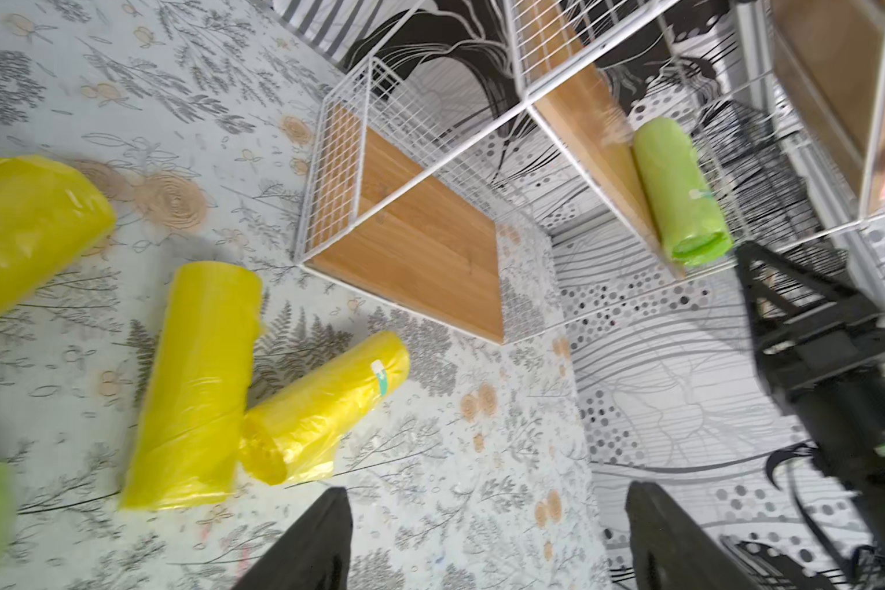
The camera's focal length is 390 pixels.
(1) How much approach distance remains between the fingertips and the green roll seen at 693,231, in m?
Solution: 0.254
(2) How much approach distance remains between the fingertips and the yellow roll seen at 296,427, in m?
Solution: 0.122
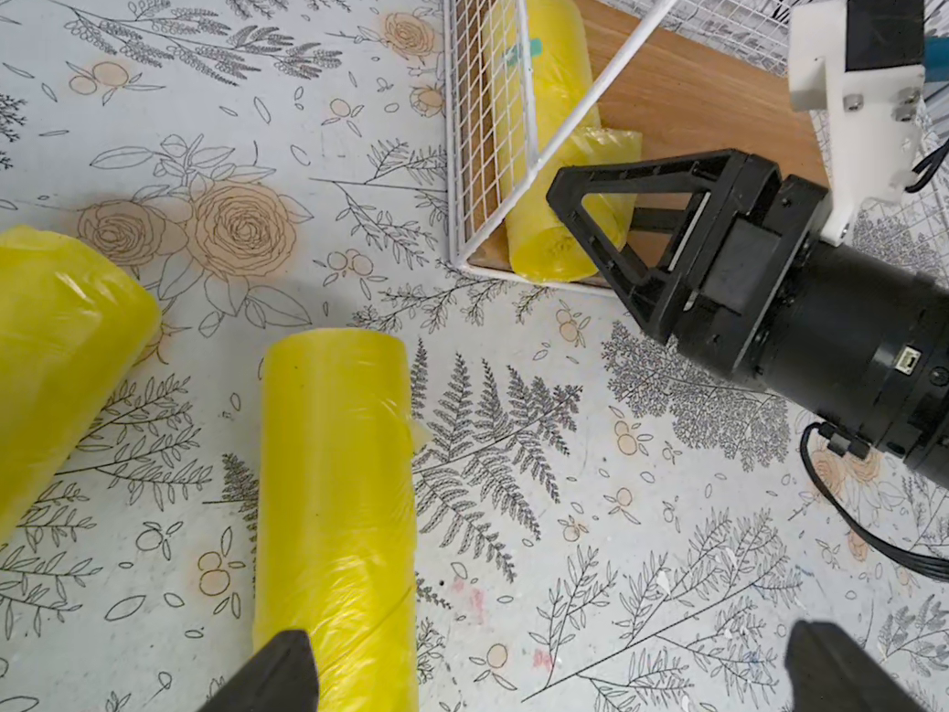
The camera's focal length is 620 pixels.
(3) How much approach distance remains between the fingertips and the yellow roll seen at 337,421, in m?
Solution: 0.102
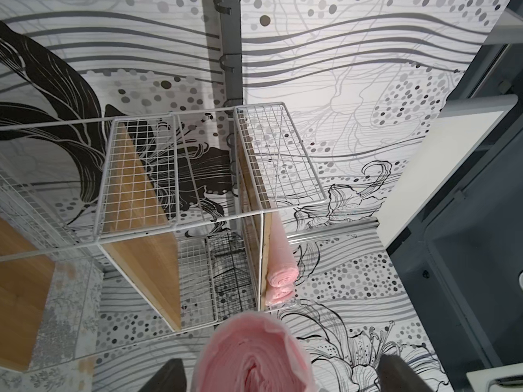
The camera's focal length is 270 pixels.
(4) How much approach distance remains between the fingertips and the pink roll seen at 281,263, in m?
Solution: 0.271
